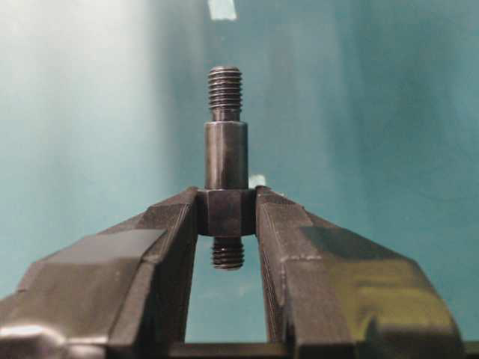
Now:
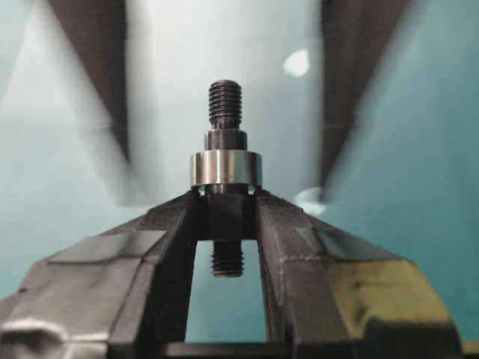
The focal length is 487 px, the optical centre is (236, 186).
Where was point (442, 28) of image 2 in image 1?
out of view
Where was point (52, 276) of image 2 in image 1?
on the gripper
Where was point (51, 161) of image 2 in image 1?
out of view
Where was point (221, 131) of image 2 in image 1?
moved
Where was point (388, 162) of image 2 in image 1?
out of view
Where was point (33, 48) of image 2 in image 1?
out of view
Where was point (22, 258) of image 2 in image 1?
out of view
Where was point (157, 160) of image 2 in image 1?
out of view
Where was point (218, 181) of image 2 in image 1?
moved
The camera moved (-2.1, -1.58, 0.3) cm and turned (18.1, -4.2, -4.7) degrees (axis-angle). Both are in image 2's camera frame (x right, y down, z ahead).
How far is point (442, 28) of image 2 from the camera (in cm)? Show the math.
In image 1: out of view, so can't triangulate
Depth: about 29.7 cm
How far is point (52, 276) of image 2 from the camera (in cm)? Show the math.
In image 1: it moves with the camera, so can't triangulate
Depth: about 7.6 cm
